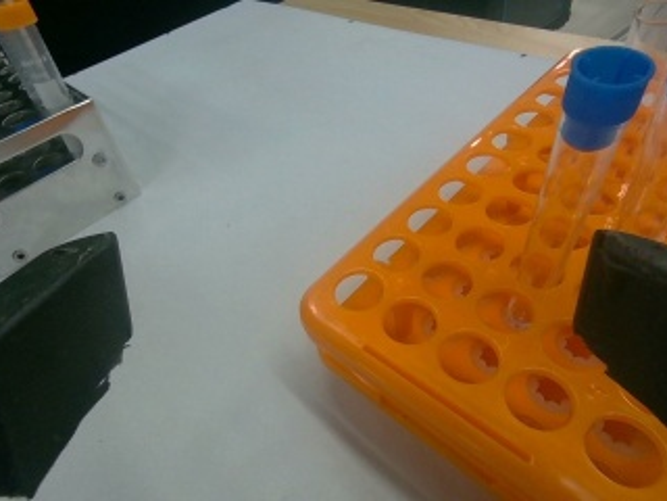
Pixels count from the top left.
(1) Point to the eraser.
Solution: I can't tell, because I don't see any eraser.
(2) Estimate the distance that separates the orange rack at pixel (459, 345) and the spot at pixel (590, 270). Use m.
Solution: 0.073 m
